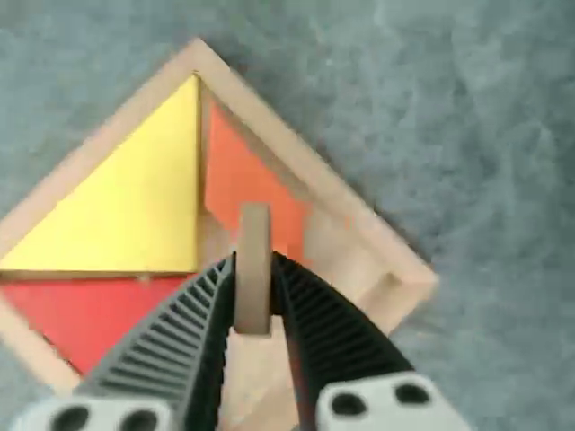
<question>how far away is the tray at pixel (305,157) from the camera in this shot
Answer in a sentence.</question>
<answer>The distance from the camera to the tray at pixel (305,157) is 13.3 cm.</answer>
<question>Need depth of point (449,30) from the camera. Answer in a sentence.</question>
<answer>The camera is separated from point (449,30) by 12.1 cm.</answer>
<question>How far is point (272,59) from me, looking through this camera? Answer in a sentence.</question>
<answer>Point (272,59) has a depth from the camera of 13.9 cm.</answer>
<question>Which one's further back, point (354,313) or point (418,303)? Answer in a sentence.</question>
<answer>Of the pair point (354,313) and point (418,303), the one farther out is point (418,303).</answer>
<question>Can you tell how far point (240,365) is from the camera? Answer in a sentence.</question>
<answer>Point (240,365) appears at a camera distance of 13.4 cm.</answer>
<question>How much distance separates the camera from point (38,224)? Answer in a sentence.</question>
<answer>Point (38,224) sits 13.5 cm from the camera.</answer>
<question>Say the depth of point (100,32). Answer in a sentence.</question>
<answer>The z-distance from the camera to point (100,32) is 14.1 cm.</answer>
